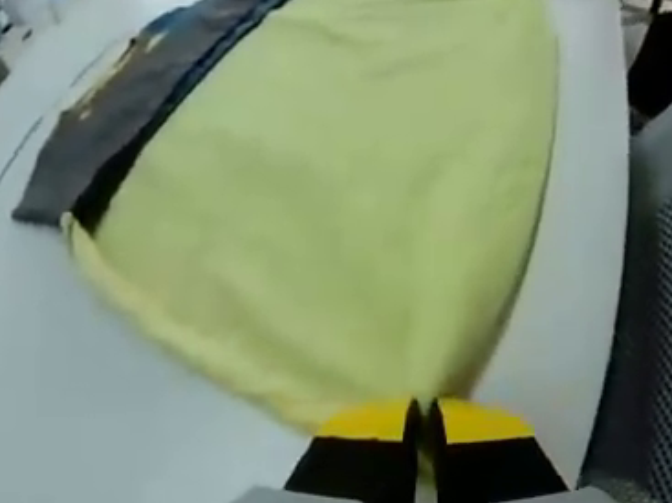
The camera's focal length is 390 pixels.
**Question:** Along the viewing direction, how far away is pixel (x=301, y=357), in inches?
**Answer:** Around 5.8 inches.

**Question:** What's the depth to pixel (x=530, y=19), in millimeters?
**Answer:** Around 223 millimeters.

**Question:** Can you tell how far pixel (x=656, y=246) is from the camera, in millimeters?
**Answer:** Around 140 millimeters.

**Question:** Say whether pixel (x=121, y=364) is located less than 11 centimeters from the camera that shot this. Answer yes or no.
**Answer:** No.

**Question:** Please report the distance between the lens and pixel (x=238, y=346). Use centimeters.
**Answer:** Around 15.7 centimeters.

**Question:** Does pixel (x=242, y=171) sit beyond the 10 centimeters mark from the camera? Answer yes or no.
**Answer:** Yes.

